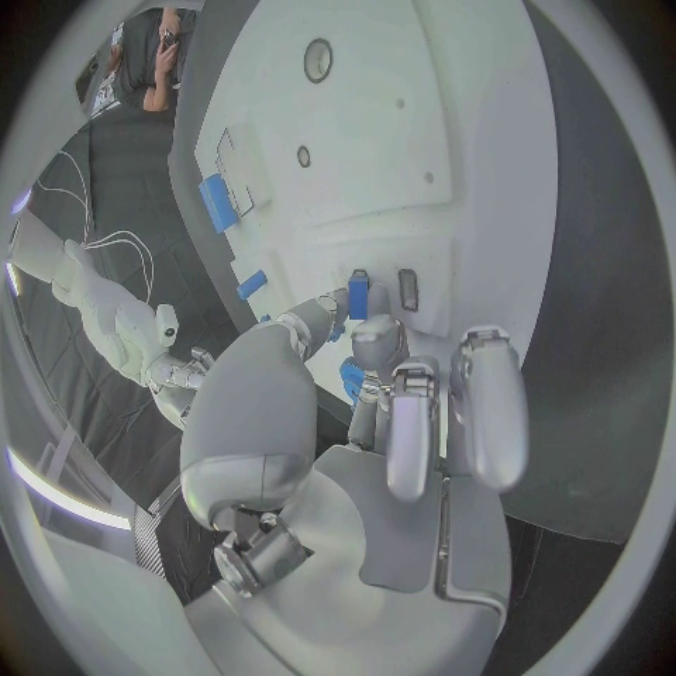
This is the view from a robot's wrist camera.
Work out which of the point at (218,320) and the point at (447,280) is closer to the camera.
The point at (447,280).
Is the point at (233,204) at less than 8 centimeters from the camera?
No.
Okay, how far behind the point at (433,148) does the point at (504,323) sit?
About 2.3 centimeters.
Which object has the greater depth, the point at (393,220) or the point at (211,271)?
The point at (211,271).
